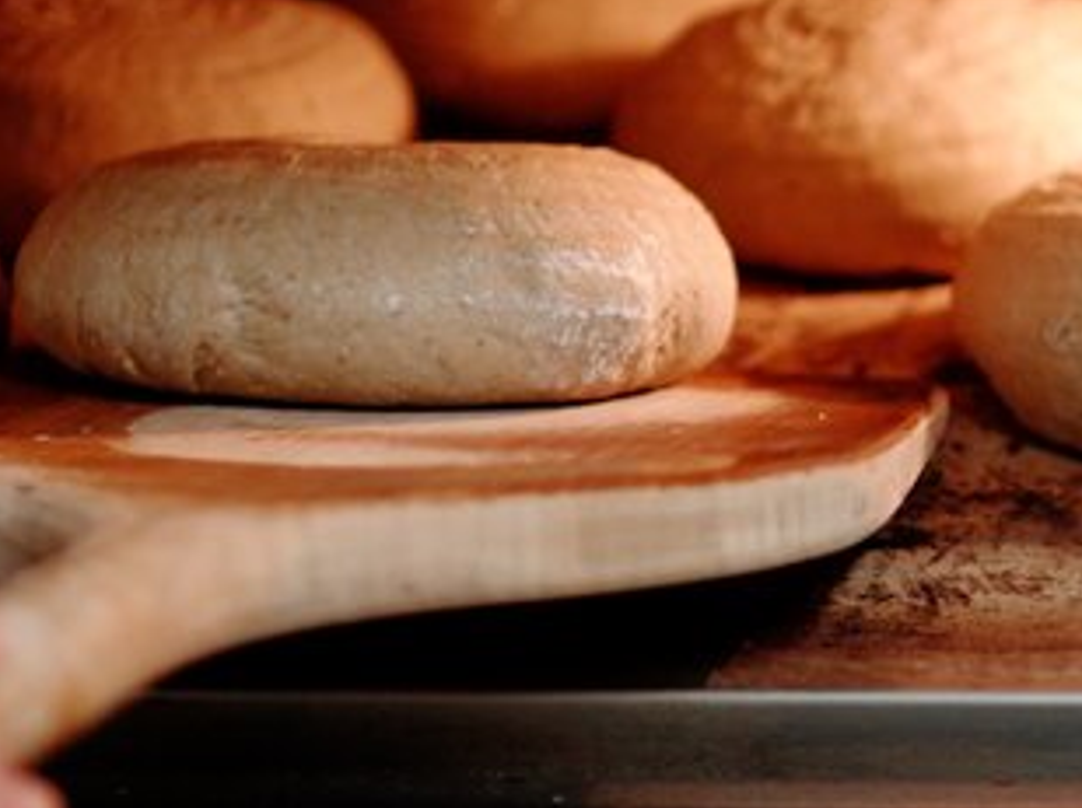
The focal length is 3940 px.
**Give me the direct distance from the surface at (411, 215) to the round bread loaf at (379, 271). Measure in m. Answer in JSON.**
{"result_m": 0.02}

**How far back from the lens is the round bread loaf at (379, 271) (m)? Answer in JSON.**
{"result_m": 1.20}

**please estimate depth for the surface at (796, 208)
Measure in m. Answer in JSON.**
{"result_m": 1.46}

**From where the camera stands, is the surface at (793, 736) or the surface at (954, 96) closer? Answer in JSON.**
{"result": "surface at (793, 736)"}

